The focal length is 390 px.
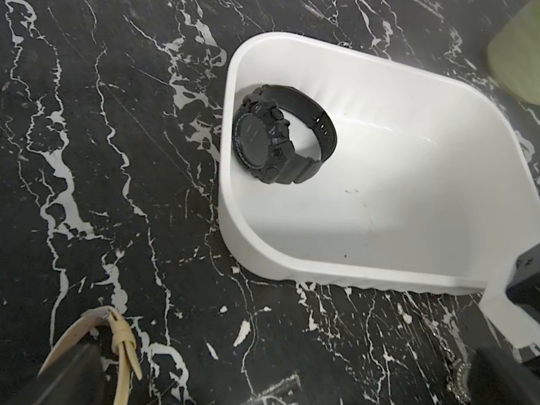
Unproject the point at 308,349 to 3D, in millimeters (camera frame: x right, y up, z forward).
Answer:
(25, -84, 260)

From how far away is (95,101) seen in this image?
0.912 feet

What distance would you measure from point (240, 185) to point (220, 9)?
0.17 m

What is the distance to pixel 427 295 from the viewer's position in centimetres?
30.2

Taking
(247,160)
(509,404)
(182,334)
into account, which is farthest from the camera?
(247,160)

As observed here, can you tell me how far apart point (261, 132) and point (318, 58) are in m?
0.08

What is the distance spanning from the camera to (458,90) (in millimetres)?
305

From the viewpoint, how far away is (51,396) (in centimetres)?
8.7

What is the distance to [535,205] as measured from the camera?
0.945 feet

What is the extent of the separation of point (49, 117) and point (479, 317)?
0.34 m

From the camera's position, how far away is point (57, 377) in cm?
8.9

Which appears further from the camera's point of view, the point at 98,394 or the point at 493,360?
the point at 98,394

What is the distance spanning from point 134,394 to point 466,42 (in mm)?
484

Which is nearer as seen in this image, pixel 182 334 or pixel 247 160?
pixel 182 334

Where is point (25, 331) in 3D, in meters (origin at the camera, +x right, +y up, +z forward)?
(-0.126, -0.060, 0.219)

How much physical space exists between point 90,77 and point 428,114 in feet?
0.89

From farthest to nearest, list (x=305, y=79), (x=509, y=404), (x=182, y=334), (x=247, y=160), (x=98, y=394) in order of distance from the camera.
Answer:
(x=305, y=79) > (x=247, y=160) > (x=182, y=334) > (x=98, y=394) > (x=509, y=404)

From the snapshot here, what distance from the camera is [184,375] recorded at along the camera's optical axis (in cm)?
23.4

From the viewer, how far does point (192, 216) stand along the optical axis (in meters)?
0.27

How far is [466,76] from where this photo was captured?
0.43 m

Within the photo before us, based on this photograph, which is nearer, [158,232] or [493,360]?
[493,360]

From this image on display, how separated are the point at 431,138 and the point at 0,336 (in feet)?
1.09

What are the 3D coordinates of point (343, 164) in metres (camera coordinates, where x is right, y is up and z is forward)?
(0.062, 0.031, 0.320)
